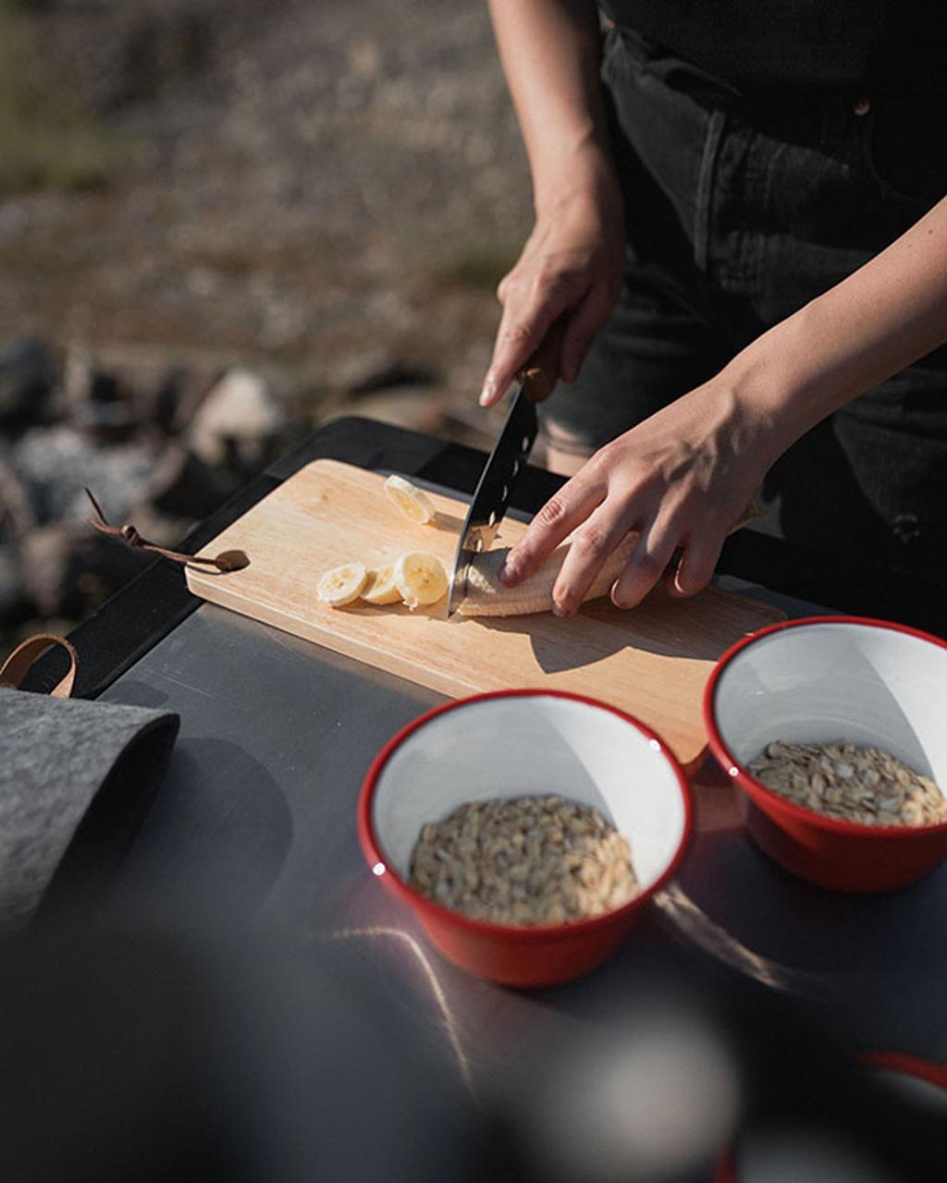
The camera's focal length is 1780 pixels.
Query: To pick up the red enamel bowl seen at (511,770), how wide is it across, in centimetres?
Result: 14 centimetres
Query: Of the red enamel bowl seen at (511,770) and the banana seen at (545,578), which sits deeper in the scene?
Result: the banana
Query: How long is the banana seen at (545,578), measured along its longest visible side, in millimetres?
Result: 161 millimetres
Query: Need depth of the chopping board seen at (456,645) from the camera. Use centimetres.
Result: 90 centimetres
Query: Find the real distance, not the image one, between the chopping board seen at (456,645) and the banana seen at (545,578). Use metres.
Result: 0.06 metres
